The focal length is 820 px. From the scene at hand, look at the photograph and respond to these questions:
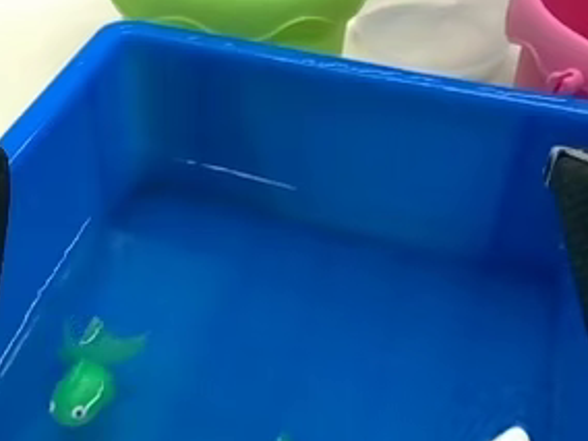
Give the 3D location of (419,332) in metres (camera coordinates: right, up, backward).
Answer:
(0.042, -0.038, -0.279)

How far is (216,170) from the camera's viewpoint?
12.39 inches

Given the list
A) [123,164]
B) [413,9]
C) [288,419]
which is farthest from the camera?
[413,9]

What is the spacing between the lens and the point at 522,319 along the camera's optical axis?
28.6 cm

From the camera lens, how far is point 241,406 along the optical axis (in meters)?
0.251

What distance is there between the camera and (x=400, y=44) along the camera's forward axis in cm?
42.5

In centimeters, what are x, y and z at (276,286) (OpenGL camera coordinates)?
(-0.7, -2.3, -29.1)

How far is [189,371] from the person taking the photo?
0.852 ft

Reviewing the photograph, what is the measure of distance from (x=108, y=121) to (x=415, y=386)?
14.2 centimetres

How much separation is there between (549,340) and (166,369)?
5.08 inches

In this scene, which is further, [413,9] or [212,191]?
[413,9]

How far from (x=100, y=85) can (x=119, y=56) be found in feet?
0.048

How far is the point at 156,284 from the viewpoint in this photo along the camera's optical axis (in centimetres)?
28.7

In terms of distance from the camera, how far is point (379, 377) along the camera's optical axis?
26.3 cm

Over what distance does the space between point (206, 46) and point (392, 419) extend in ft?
0.466

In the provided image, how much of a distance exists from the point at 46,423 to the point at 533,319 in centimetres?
16.7

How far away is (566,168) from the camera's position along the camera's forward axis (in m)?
0.096

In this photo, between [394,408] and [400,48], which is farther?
[400,48]

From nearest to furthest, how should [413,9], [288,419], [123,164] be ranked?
[288,419]
[123,164]
[413,9]

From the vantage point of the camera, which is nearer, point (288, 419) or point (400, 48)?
point (288, 419)

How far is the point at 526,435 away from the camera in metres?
0.247

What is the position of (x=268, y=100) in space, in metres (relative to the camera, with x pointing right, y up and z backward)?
(-0.010, 0.044, -0.291)
